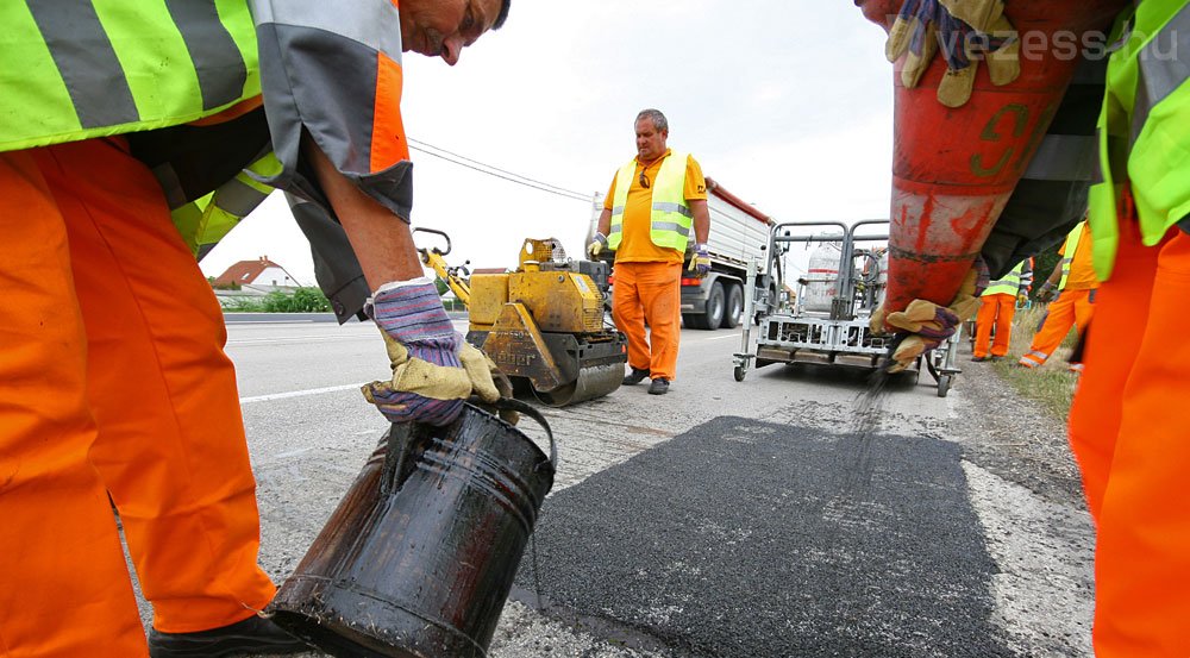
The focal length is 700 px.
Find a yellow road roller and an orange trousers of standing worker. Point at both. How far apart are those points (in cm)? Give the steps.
Yellow road roller: at (540, 321), depth ≈ 376.5 cm
Orange trousers of standing worker: at (653, 308), depth ≈ 427.3 cm
Difference in the image plane ≈ 66.0 cm
Depth difference = 427.3 − 376.5 = 50.8 cm
Distance = √(difference in the image plane² + depth difference²) = √(66.0² + 50.8²) = 83.3 cm
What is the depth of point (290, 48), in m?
1.302
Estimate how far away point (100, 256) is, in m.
1.482
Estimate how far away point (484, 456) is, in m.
1.514
